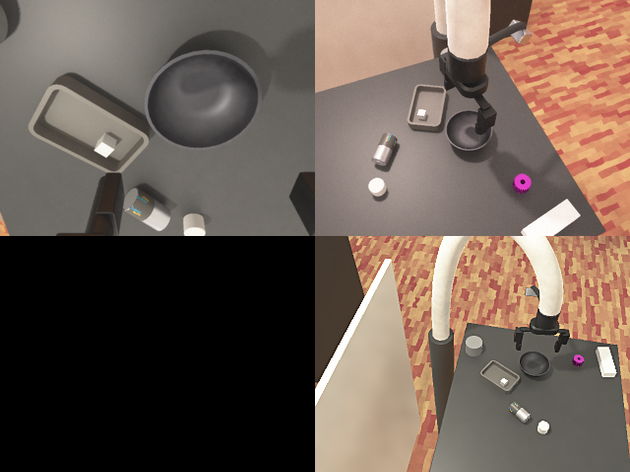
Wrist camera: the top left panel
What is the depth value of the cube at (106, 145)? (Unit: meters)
~0.261 meters
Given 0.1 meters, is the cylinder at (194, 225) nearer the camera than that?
no
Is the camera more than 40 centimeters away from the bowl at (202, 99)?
no
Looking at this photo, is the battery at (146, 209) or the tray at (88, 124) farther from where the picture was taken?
the battery
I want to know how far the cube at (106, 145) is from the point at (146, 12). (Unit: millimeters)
~141 millimeters
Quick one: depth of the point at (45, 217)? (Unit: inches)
~14.8 inches
